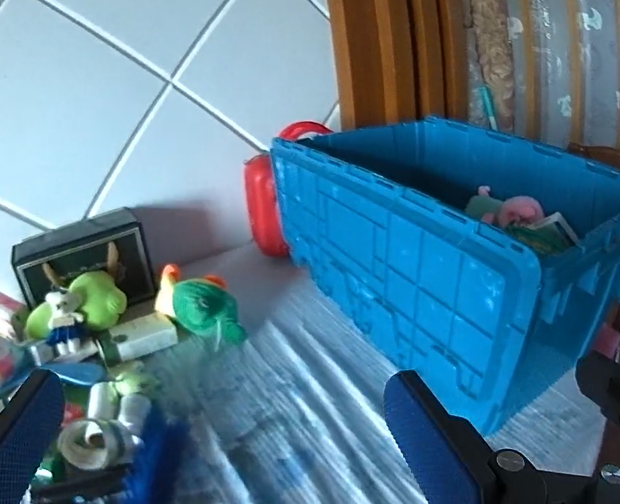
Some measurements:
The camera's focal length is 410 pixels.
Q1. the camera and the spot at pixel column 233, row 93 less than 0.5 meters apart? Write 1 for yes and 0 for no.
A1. 0

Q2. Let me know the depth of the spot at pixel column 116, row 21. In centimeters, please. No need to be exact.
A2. It's roughly 72 centimeters from the lens.

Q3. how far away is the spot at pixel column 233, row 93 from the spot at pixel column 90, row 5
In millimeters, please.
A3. Approximately 405 millimeters.

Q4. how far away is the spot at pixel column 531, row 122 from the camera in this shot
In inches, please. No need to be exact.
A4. Roughly 59 inches.

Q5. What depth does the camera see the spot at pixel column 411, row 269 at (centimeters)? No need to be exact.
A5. The camera is 46 centimeters from the spot at pixel column 411, row 269.

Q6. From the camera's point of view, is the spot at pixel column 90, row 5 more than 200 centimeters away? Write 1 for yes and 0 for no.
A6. 0

